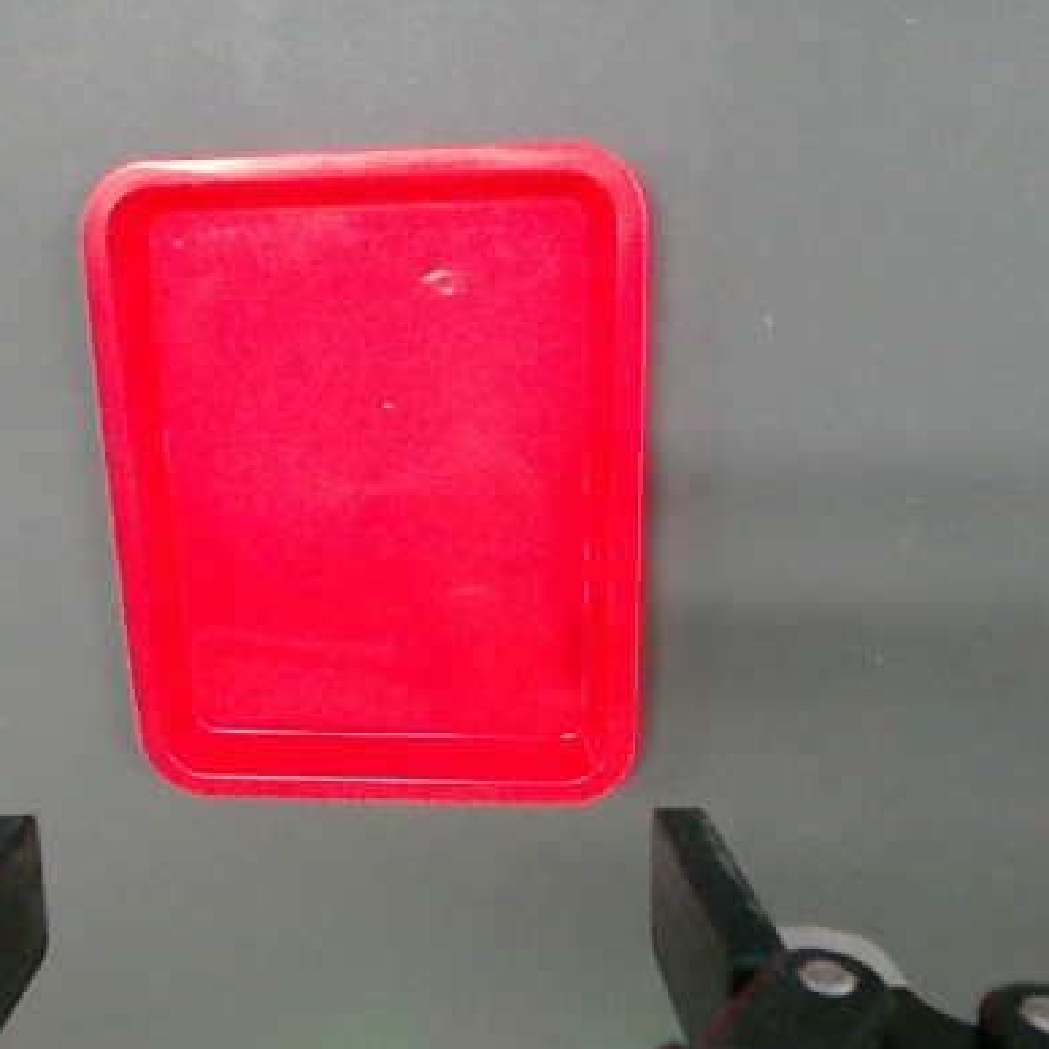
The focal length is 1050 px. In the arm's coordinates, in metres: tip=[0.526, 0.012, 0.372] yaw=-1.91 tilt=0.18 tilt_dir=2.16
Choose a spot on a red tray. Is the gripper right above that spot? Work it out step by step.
Red tray: pixel (369, 358)
Where the gripper would land: (478, 433)
Error right in the image: about -0.054 m
Error up in the image: about 0.039 m
Image right, in the arm's axes = (cos(yaw), sin(yaw)) = (cos(-1.91), sin(-1.91)) = (-0.333, -0.943)
Image up, in the arm's axes = (-sin(yaw), cos(yaw)) = (0.943, -0.333)
Move = error right * image right + error up * image up = -0.054 * (-0.333, -0.943) + 0.039 * (0.943, -0.333) = (0.055, 0.038) m
Goal = tip + move = (0.526, 0.012) + (0.055, 0.038) = (0.581, 0.050) m
Distance to move = sqrt(0.055^2 + 0.038^2) = 0.067 m
Lined up (within 0.02 m)? 0.067 >= 0.02, so no
